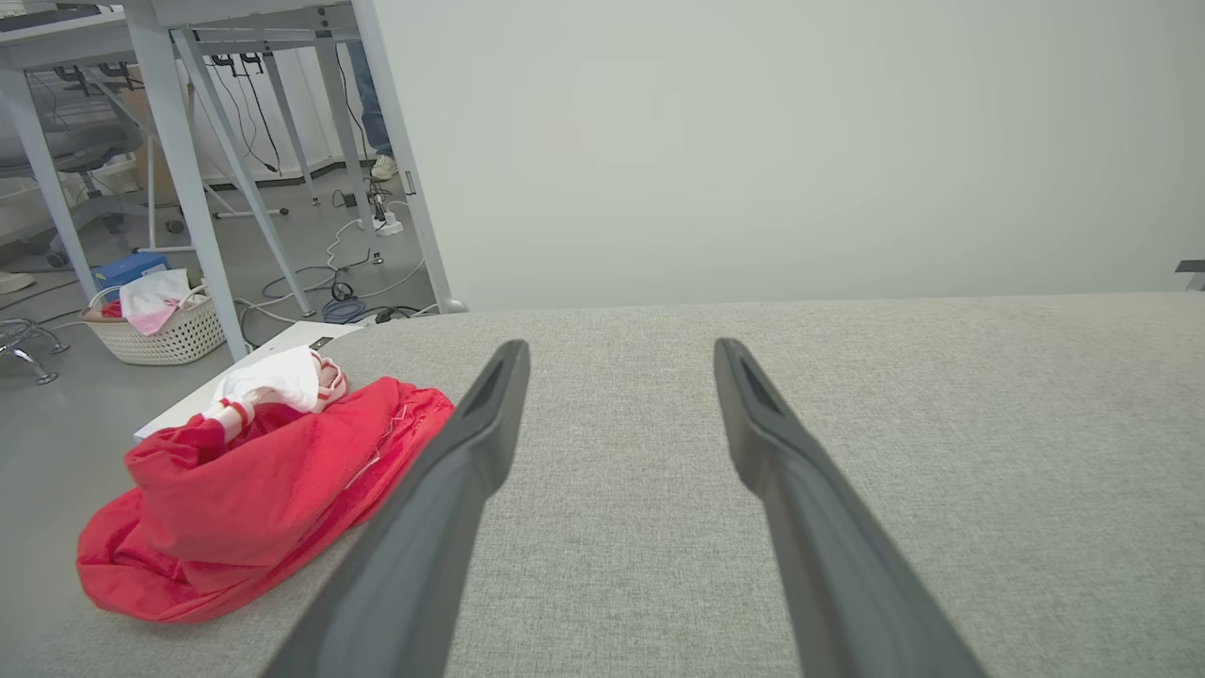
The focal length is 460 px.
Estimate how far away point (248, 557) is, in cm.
20.2
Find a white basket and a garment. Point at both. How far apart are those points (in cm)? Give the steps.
White basket: at (173, 346), depth ≈ 105.6 cm
Garment: at (245, 491), depth ≈ 19.7 cm
Difference in the image plane ≈ 86.0 cm
Depth difference = 105.6 − 19.7 = 85.9 cm
Straight-line distance = √(difference in the image plane² + depth difference²) = √(86.0² + 85.9²) = 121.6 cm
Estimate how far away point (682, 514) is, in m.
0.253
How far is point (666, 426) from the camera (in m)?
0.310
